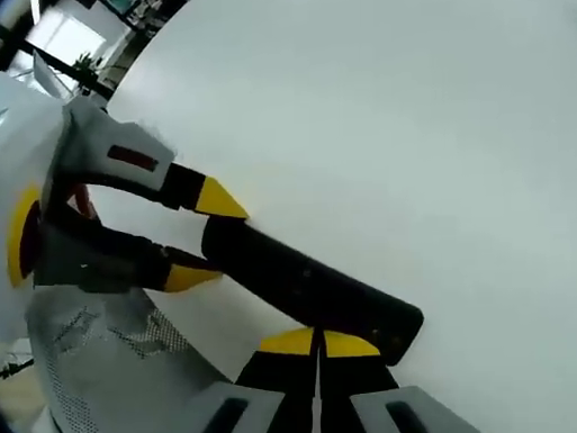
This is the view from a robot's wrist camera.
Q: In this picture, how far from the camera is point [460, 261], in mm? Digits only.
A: 105
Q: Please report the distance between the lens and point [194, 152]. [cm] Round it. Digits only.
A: 21
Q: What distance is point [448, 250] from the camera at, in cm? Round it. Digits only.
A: 11
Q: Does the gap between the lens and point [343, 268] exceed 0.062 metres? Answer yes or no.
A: yes
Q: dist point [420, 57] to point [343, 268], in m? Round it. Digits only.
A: 0.17
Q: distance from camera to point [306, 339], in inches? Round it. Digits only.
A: 4
